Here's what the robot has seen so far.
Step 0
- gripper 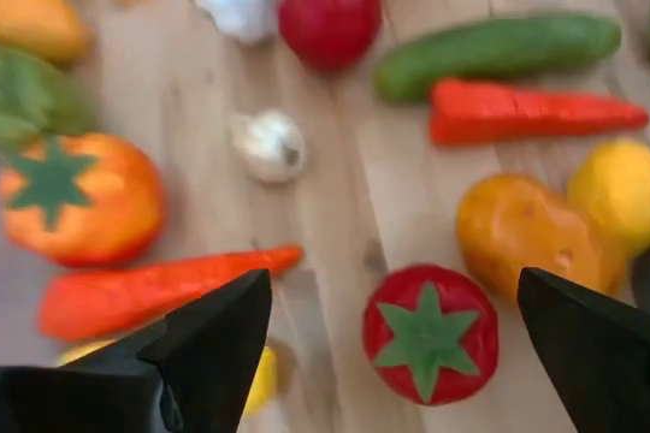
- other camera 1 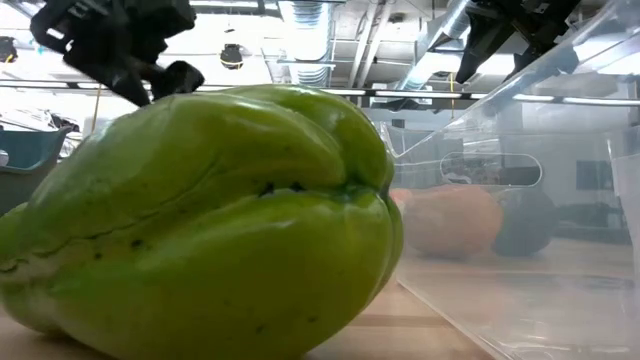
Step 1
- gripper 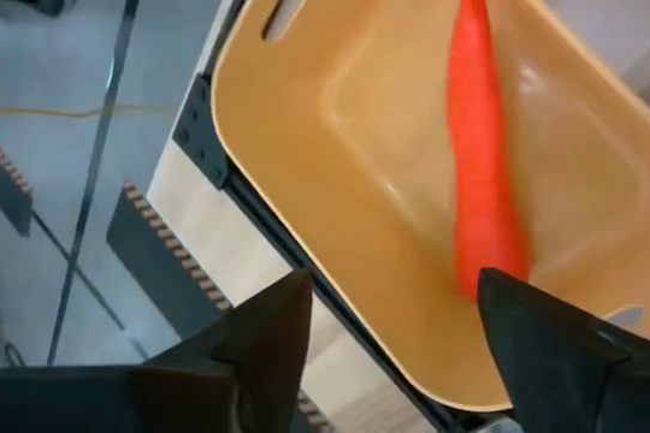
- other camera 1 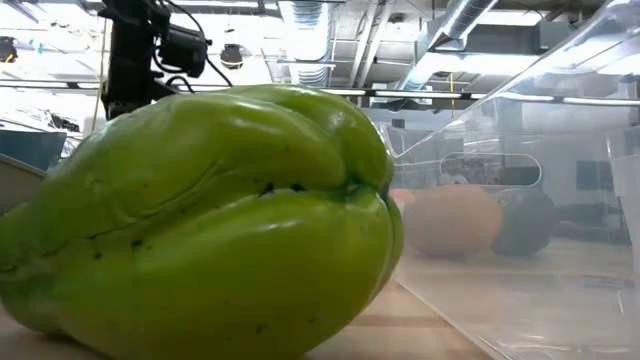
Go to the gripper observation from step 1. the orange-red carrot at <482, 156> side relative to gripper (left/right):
Right
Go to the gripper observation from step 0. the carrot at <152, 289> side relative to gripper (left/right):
Left
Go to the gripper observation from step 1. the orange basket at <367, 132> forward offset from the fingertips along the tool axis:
6.0 in
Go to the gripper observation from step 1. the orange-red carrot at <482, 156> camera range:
7.4 in
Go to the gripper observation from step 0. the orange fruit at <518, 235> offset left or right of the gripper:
2.7 in right
